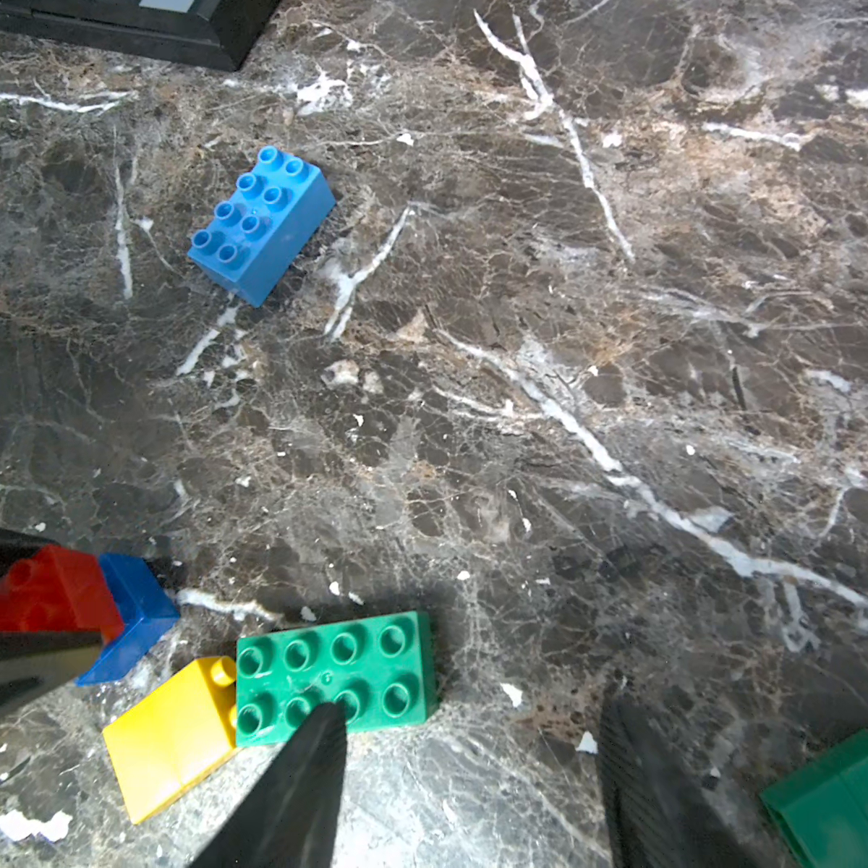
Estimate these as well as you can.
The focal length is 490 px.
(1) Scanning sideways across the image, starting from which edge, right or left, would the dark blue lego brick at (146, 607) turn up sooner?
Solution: left
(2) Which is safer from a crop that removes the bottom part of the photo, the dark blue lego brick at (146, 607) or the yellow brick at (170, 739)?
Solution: the dark blue lego brick
